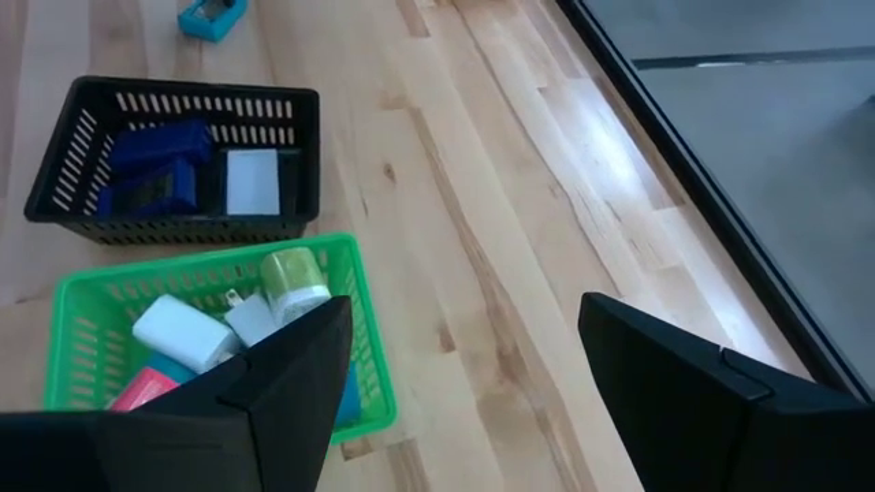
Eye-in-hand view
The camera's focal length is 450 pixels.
left or right from the gripper to the black basket at [260, 116] ... Left
measured fingertip distance to the green basket at [99, 356] ... 23.3 centimetres
fingers to the black basket at [260, 116] forward along the gripper's pointing direction ... 24.7 centimetres
up-down alignment to the black basket at [260, 116], tool frame ... Up: 2.8 centimetres
